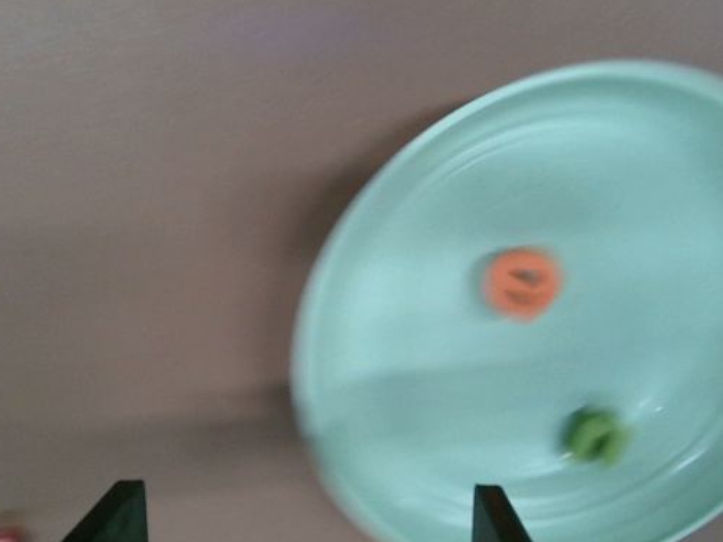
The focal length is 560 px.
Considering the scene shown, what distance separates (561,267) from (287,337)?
10.7 cm

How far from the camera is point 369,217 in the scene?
0.18 meters

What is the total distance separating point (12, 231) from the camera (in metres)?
0.19

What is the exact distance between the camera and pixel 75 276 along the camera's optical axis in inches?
7.81

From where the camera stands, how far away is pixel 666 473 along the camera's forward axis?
233mm

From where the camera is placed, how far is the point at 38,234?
193mm

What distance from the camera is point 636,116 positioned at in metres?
0.19

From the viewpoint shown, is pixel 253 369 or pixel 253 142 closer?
pixel 253 142

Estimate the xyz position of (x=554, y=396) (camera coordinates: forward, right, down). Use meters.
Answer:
(0.225, 0.078, 0.051)

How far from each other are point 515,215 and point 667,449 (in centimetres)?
12.5

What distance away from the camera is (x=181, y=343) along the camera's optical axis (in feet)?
0.69

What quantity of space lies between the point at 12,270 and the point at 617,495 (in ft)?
0.85

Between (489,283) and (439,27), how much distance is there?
0.295 ft

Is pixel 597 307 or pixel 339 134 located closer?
pixel 339 134

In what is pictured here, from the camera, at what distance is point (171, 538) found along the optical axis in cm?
23.3

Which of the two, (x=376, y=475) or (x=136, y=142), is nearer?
(x=136, y=142)

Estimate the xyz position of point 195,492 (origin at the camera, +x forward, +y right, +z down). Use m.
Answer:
(0.228, -0.070, 0.093)

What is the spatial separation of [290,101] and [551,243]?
0.348 ft

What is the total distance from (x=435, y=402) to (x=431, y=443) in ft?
0.06

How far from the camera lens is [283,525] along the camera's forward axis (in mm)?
236

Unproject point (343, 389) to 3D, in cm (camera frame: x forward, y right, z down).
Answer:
(20.5, -0.7, 4.4)
